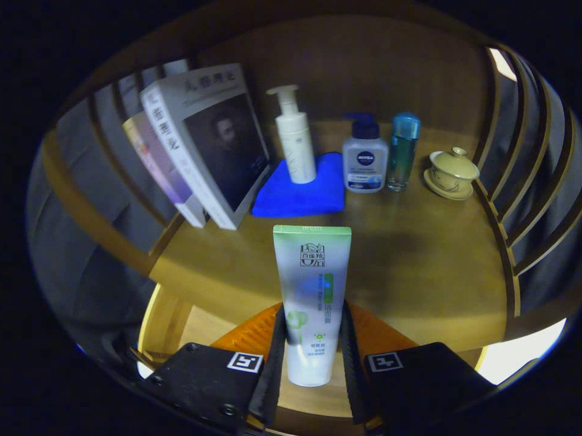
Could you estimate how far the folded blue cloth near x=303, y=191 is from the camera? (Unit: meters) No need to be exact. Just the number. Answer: 0.29
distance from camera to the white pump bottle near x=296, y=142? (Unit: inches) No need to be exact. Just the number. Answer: 10
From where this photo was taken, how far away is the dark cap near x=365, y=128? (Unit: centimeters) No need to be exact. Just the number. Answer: 20
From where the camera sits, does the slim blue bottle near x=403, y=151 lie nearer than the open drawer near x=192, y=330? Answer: yes
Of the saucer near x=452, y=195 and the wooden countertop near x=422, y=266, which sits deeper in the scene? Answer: saucer
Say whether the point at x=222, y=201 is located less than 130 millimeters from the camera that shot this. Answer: no
